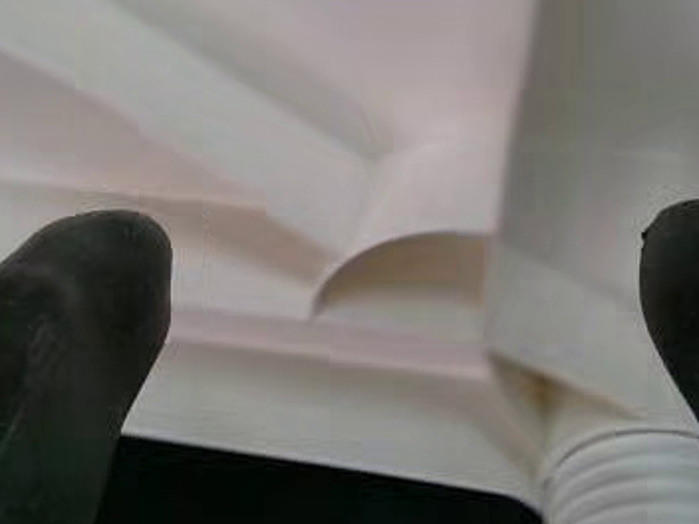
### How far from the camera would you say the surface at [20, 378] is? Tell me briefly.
2.5 in.

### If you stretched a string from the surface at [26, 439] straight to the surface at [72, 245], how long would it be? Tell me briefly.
About 1.1 in apart.

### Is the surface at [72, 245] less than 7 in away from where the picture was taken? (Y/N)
Y

